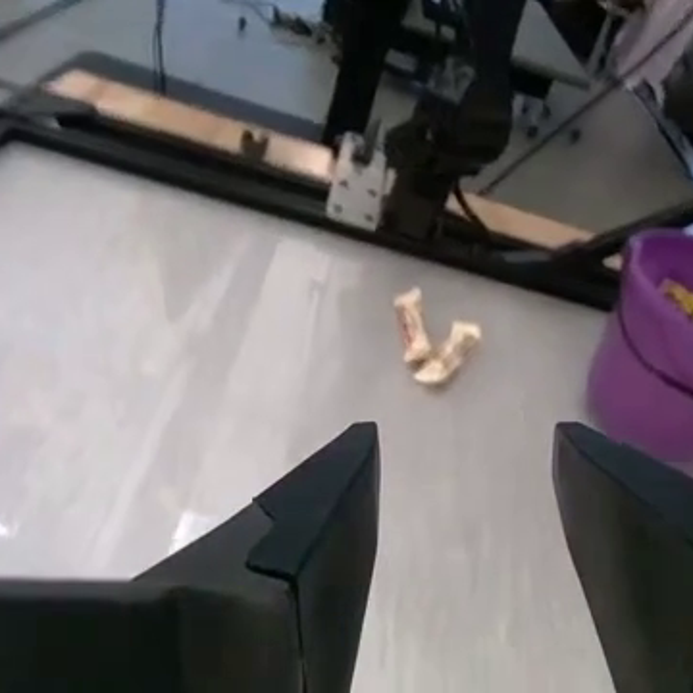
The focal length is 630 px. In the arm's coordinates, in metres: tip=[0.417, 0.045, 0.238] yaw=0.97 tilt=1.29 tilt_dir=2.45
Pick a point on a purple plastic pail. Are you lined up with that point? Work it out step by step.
Purple plastic pail: pixel (678, 385)
Where the gripper would land if lowered straight down: below the image
Gap right in the image ~ 0.225 m
Gap up in the image ~ 0.254 m
Image right, in the arm's axes = (cos(yaw), sin(yaw)) = (cos(0.97), sin(0.97)) = (0.565, 0.825)
Image up, in the arm's axes = (-sin(yaw), cos(yaw)) = (-0.825, 0.565)
Move = gap right * image right + gap up * image up = 0.225 * (0.565, 0.825) + 0.254 * (-0.825, 0.565) = (-0.082, 0.329) m
New position = tip + move = (0.417, 0.045) + (-0.082, 0.329) = (0.335, 0.374) m
Length of the move = sqrt((-0.082)**2 + 0.329**2) = 0.339 m
Lined up (within 0.02 m)? 0.339 >= 0.02, so no
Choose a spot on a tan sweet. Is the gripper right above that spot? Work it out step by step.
Tan sweet: pixel (459, 345)
Where the gripper would land if lowered straight down: below the image
Gap right in the image ~ 0.091 m
Gap up in the image ~ 0.330 m
Image right, in the arm's axes = (cos(yaw), sin(yaw)) = (cos(0.97), sin(0.97)) = (0.565, 0.825)
Image up, in the arm's axes = (-sin(yaw), cos(yaw)) = (-0.825, 0.565)
Move = gap right * image right + gap up * image up = 0.091 * (0.565, 0.825) + 0.330 * (-0.825, 0.565) = (-0.221, 0.262) m
New position = tip + move = (0.417, 0.045) + (-0.221, 0.262) = (0.196, 0.307) m
Length of the move = sqrt((-0.221)**2 + 0.262**2) = 0.343 m
Lined up (within 0.02 m)? 0.343 >= 0.02, so no
